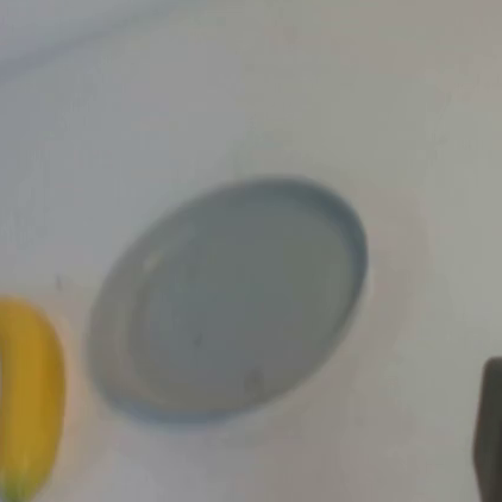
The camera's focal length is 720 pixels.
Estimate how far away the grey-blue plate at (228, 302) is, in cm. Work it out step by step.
True span ≈ 20.0 cm
Edges: (93, 369), (364, 233)
Span in the image = √((364 - 93)² + (369 - 233)²) = 303 px
Distance from the camera = focal length × true span / span in the image = 720 × 20.0 / 303 = 47.5 cm
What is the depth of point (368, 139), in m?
0.530
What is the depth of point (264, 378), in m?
0.415
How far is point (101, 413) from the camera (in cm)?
45.4
